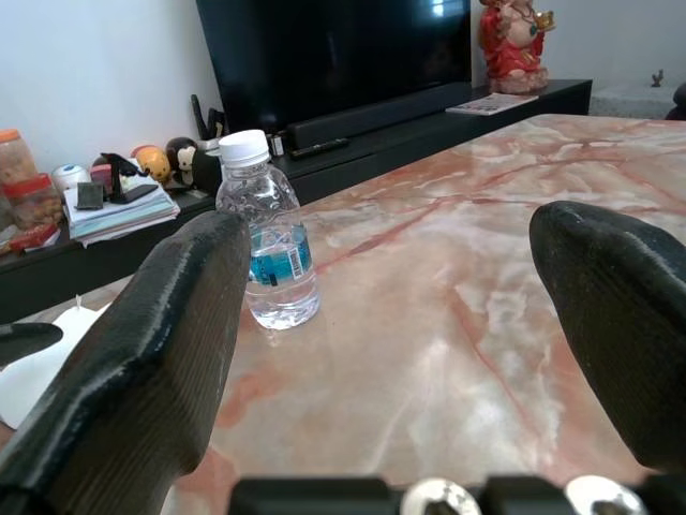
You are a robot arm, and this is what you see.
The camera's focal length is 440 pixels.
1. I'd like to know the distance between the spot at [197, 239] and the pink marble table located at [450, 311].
255 millimeters.
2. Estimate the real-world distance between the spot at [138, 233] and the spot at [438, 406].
971 millimeters.
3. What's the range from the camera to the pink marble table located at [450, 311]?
305 millimeters.
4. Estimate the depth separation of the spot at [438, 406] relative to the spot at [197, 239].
160 millimeters.
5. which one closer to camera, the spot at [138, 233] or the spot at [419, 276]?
The spot at [419, 276].
